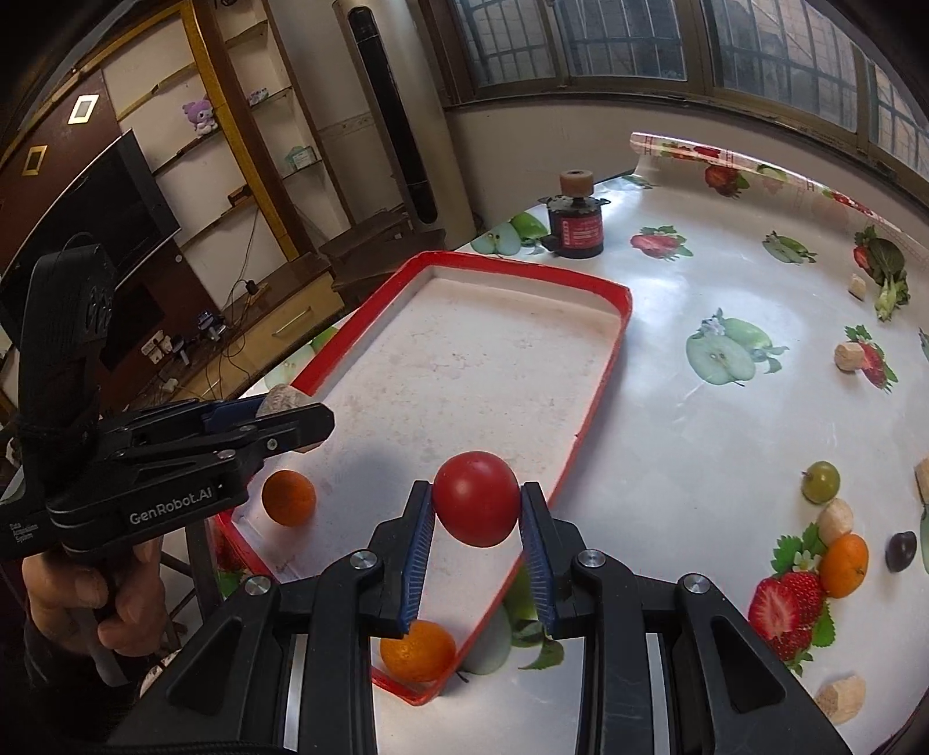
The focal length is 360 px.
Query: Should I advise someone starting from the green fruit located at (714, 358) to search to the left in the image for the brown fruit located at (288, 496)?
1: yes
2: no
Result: 1
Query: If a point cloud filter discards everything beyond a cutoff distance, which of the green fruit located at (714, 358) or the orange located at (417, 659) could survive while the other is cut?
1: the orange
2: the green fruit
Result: 1
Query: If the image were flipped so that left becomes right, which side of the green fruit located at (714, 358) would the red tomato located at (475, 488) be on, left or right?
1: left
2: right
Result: 2
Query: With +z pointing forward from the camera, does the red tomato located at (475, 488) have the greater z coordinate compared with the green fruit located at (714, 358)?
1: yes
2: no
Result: 2
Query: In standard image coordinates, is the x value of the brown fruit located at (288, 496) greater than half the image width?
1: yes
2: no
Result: 2
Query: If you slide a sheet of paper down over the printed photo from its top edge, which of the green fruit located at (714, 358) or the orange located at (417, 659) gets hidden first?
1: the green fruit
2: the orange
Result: 1
